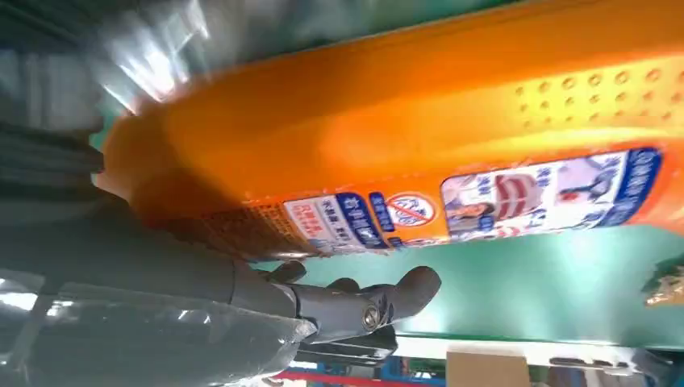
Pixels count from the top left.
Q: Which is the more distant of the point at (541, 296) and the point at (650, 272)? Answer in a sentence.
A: Given the point at (541, 296) and the point at (650, 272), the farther one from the lens is the point at (541, 296).
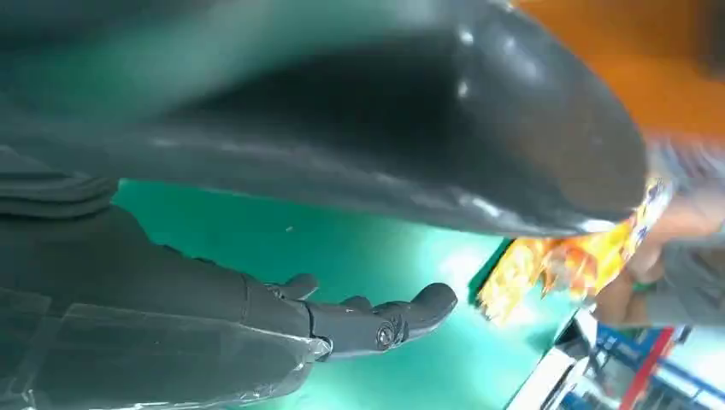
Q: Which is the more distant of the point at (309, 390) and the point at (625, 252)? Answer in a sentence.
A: Given the point at (309, 390) and the point at (625, 252), the farther one from the lens is the point at (625, 252).
